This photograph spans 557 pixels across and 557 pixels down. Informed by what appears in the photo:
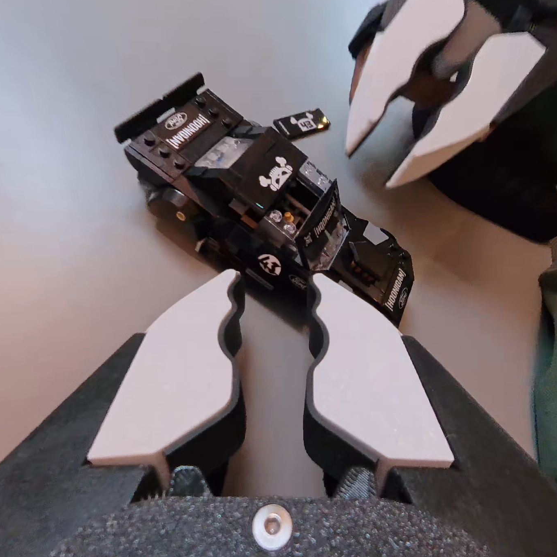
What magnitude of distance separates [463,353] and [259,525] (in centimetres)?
21.5

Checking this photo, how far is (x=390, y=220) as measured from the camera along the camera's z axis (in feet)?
0.800

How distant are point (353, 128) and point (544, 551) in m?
0.181

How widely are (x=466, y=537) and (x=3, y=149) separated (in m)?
0.205

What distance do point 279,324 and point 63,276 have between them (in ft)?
0.327

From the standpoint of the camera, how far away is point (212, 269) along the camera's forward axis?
16.8cm

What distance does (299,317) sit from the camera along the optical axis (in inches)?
6.98

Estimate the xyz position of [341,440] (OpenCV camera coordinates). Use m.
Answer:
(0.013, 0.033, 0.065)

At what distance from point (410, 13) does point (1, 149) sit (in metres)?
0.201

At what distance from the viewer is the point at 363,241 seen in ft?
0.587

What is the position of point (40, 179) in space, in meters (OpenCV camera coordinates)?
(-0.106, -0.044, 0.151)

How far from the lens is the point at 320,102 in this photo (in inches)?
10.49

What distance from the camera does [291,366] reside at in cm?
16.3

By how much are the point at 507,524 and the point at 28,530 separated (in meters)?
0.076

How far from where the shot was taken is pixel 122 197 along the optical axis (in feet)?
0.536

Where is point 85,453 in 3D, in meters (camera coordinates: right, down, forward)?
(-0.037, 0.033, 0.060)

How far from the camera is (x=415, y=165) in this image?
0.592 ft

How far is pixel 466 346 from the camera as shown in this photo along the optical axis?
0.733 ft
